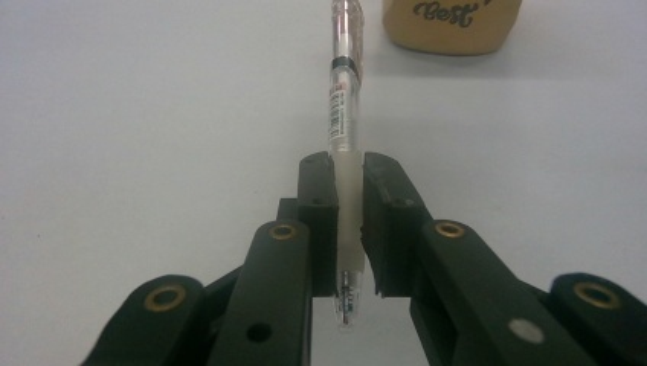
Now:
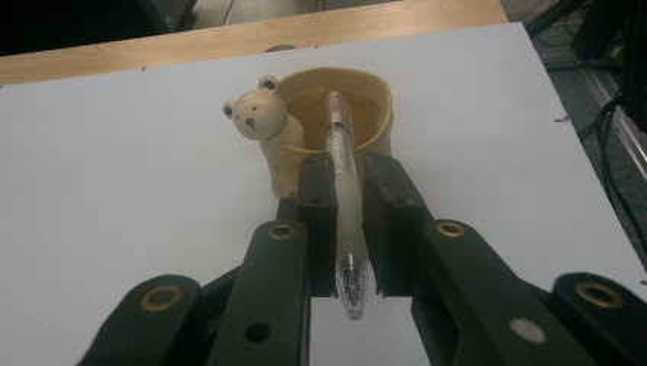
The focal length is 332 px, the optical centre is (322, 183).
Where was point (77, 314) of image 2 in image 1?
[164, 132]
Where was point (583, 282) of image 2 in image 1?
on the gripper
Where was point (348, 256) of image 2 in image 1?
moved
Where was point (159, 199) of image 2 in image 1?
[245, 39]
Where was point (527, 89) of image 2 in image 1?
out of view
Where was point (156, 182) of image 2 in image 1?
[240, 25]
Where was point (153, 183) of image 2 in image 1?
[237, 27]
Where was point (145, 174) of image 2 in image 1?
[227, 19]
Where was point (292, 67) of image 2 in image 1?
out of view
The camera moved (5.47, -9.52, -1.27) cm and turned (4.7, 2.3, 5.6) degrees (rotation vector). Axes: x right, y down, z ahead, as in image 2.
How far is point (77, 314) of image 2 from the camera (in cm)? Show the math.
Same point in image 1: (164, 132)
Lens distortion: small
Corrected for the turn = (164, 132) rotated by (-4.7, -2.3, -5.6) degrees = (146, 175)
Parallax in y = 175 - 314 = -139 px
Pixels from centre = 175 - 183 = -8 px
Depth = (focal length · move down - pixels from centre · move ahead) / parallax = (332 · (-9.52) - (-8) · (-1.27)) / (-139) = (-3160.64 - 10.16) / (-139) = -3170.8 / (-139) = 22.8 cm
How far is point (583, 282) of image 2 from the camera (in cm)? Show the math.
Same point in image 1: it moves with the camera, so can't triangulate
Depth by eye ≈ 6.2 cm
